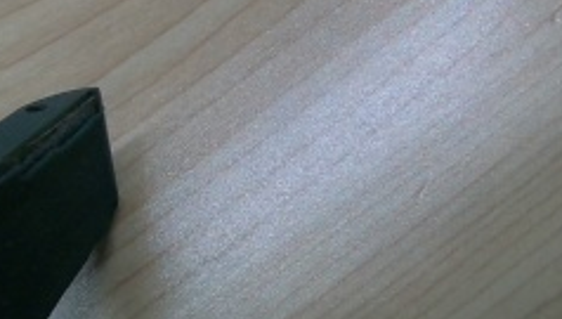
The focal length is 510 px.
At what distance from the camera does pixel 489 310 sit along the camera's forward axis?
0.089 metres

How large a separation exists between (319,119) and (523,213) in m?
0.043

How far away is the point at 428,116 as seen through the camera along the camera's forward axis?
10.1 cm

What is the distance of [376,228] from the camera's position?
9.5 centimetres

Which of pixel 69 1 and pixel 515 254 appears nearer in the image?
pixel 515 254

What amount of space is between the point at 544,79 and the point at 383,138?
0.037 m

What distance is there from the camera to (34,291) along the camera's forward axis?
0.070 meters

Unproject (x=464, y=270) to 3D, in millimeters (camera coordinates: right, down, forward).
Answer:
(33, 20, 91)

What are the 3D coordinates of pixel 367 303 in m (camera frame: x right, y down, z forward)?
(0.015, 0.025, 0.091)

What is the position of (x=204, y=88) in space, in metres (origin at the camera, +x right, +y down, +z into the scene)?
(-0.015, -0.015, 0.106)

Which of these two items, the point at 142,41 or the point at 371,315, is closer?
the point at 371,315

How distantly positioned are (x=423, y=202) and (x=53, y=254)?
62 millimetres

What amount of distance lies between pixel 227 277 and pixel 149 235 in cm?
1.7

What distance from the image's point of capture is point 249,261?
0.312 ft

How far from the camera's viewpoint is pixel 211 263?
0.313 feet

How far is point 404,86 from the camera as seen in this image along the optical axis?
10.3 cm

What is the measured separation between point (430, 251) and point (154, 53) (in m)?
0.069

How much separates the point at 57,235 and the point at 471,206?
69 millimetres

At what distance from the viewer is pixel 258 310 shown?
0.092 meters

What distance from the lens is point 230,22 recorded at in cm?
11.1
